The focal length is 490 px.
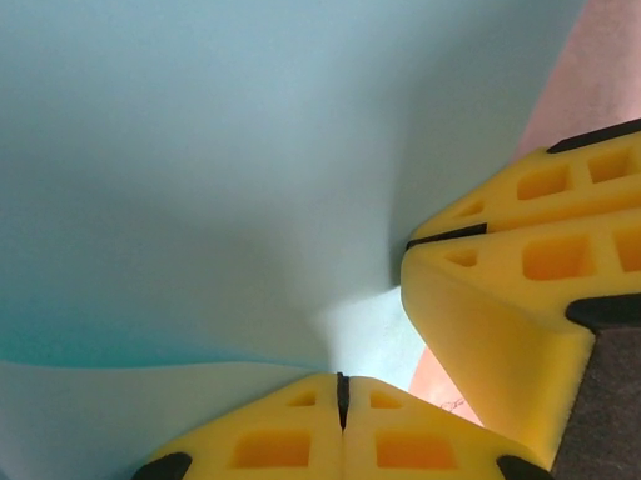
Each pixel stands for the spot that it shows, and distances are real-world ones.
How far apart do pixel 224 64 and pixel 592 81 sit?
0.11 meters

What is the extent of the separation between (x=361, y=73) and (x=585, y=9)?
0.07 meters

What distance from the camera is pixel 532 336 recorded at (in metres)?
0.06

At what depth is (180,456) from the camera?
65 millimetres

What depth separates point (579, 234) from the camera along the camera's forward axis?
0.242 feet

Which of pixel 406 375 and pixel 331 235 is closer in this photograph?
pixel 331 235

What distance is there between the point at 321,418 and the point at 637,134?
0.08 meters

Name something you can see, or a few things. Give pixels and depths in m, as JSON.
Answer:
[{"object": "paper", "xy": [197, 143], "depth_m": 0.065}]

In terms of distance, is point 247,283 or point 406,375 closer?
point 247,283

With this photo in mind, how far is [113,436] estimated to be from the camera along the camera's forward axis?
6.9 centimetres

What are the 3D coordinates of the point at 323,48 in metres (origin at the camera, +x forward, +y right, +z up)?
(0.072, 0.000, 0.029)

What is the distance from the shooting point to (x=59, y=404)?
6.3 cm

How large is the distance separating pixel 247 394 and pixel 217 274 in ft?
0.08

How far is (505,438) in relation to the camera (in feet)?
0.22

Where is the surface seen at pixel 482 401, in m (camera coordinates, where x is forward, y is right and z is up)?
(0.081, 0.027, -0.027)

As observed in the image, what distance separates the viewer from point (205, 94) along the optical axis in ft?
0.21

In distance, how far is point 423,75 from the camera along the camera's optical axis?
0.09m
